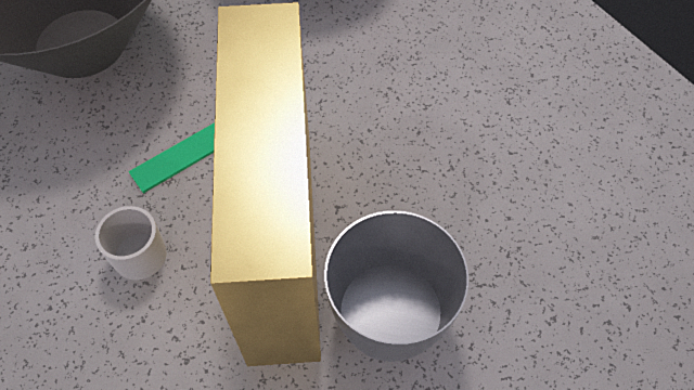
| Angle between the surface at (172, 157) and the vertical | 90 deg |
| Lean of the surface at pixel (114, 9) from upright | 34 deg |
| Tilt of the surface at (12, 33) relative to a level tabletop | 58 deg |
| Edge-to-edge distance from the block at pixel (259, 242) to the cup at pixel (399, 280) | 0.7 centimeters |
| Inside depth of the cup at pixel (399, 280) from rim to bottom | 7.0 centimeters |
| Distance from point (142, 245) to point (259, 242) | 20.8 centimeters |
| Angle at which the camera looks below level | 60 deg |
